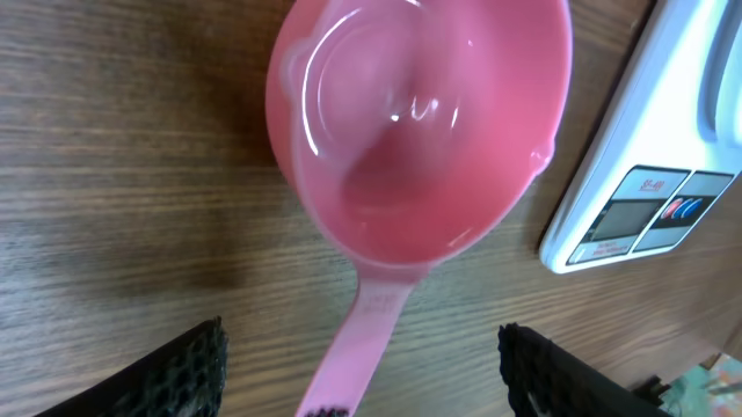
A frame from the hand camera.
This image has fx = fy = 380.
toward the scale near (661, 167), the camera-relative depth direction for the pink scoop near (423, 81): farther
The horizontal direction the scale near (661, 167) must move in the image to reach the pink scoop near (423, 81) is left.
